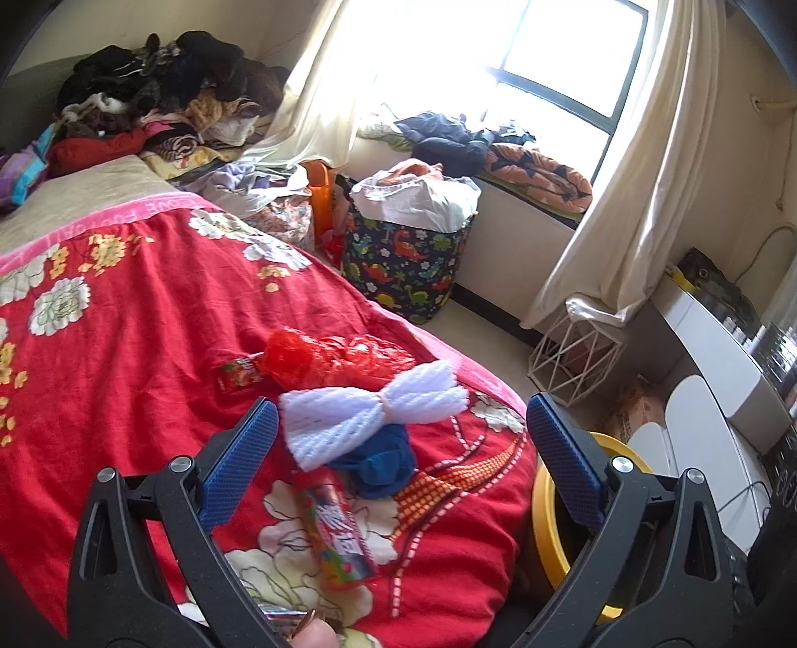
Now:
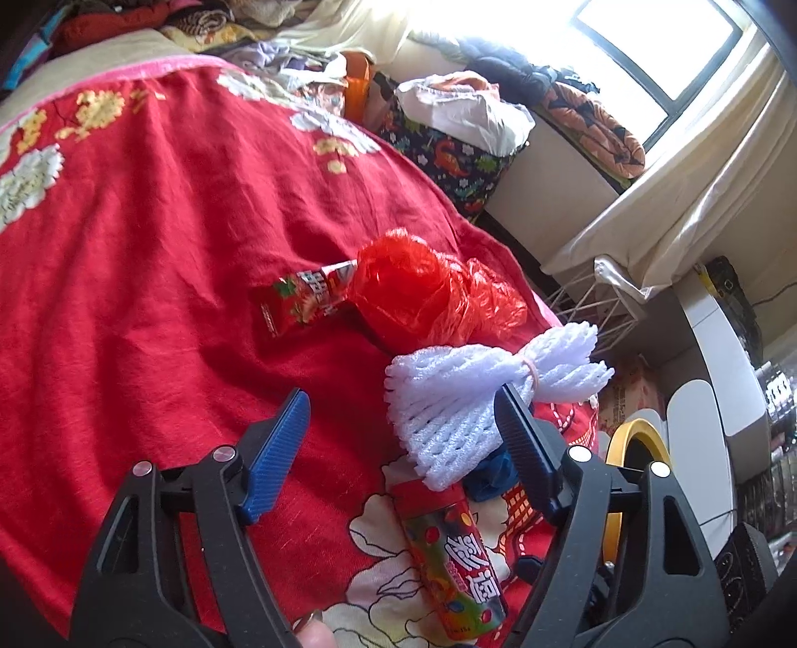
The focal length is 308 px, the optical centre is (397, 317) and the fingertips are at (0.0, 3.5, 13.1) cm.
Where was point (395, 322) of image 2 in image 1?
[282, 379]
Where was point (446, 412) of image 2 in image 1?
[314, 428]
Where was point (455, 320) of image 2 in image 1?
[320, 374]
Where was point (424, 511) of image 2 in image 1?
[303, 488]
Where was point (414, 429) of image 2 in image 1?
[292, 438]
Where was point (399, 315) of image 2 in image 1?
[285, 375]
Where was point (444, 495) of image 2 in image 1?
[311, 476]
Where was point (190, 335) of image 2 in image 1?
[182, 395]
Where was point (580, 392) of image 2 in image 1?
[431, 411]
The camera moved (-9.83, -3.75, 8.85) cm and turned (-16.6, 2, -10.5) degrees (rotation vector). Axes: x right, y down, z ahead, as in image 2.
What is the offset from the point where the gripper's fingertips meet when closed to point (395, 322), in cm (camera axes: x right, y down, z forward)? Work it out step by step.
Same point in image 1: (282, 379)
Lens distortion: too large to triangulate
Depth by eye ≈ 13.6 cm
Right of the camera = (x - centre x) * depth / focal length = (395 - 397) * 13.6 / 308 = -0.1 cm
Down from the camera = (y - centre y) * depth / focal length = (322 - 317) * 13.6 / 308 = 0.2 cm
From the fingertips = (right, down, depth) - fingertips = (-0.1, 0.2, 13.6) - (0.0, 3.5, 13.1) = (-0.1, -3.3, 0.5) cm
Between the fingers? no
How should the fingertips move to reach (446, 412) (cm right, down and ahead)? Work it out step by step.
Same point in image 1: (314, 428)
Lens distortion: too large to triangulate
Depth by eye ≈ 12.6 cm
Right of the camera = (x - centre x) * depth / focal length = (446 - 397) * 12.6 / 308 = 2.0 cm
Down from the camera = (y - centre y) * depth / focal length = (412 - 317) * 12.6 / 308 = 3.9 cm
From the fingertips = (right, down, depth) - fingertips = (2.0, 3.9, 12.6) - (0.0, 3.5, 13.1) = (2.0, 0.4, -0.5) cm
Between the fingers? maybe
